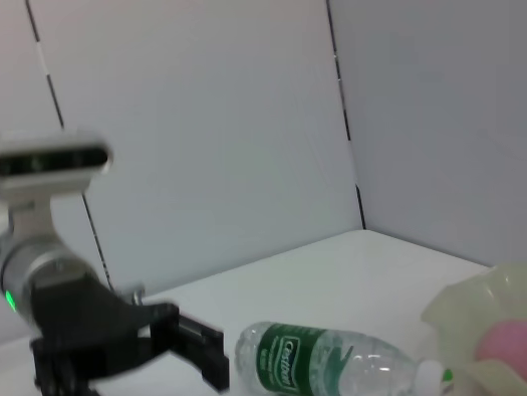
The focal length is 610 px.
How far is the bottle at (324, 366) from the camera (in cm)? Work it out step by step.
Actual size ≈ 18.2 cm
Edge pixels: (236, 352), (449, 387)
Size in the image = √((449 − 236)² + (387 − 352)²) = 216 px
Depth = focal length × actual size / size in the image = 610 × 18.2 / 216 = 51.4 cm
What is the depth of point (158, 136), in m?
0.860
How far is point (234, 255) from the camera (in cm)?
93.3
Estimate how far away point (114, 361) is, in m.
0.383
